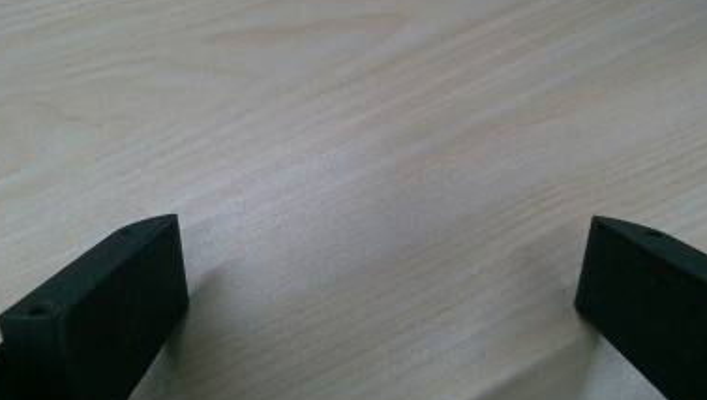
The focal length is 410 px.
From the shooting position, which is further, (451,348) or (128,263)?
(451,348)

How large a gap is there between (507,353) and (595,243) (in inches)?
1.67

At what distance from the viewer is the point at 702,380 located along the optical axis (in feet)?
0.223

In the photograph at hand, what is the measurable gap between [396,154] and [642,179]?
84 millimetres

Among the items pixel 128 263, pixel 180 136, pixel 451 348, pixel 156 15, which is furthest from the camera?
pixel 156 15

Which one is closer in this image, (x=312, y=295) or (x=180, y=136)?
(x=312, y=295)

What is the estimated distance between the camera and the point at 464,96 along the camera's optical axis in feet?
0.501

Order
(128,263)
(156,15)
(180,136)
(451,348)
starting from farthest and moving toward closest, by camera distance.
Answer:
(156,15) > (180,136) > (451,348) > (128,263)

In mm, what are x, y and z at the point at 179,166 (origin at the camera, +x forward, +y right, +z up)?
(136, -59, 11)

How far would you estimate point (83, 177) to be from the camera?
0.435 feet

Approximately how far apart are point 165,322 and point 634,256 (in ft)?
0.309

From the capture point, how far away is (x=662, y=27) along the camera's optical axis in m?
0.172

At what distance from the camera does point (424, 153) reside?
14.2cm

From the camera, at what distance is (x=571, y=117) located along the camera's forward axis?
15.1 centimetres

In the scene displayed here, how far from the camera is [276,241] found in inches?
4.95

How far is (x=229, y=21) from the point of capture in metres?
0.164

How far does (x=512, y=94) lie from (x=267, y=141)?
9.3 centimetres

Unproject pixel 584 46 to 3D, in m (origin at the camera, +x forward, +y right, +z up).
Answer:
(0.166, 0.093, 0.062)

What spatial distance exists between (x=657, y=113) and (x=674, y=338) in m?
0.114

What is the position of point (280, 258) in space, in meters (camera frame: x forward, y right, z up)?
(0.123, -0.022, -0.018)

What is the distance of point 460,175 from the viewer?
0.138 m

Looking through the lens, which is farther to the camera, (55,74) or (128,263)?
(55,74)

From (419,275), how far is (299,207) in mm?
43
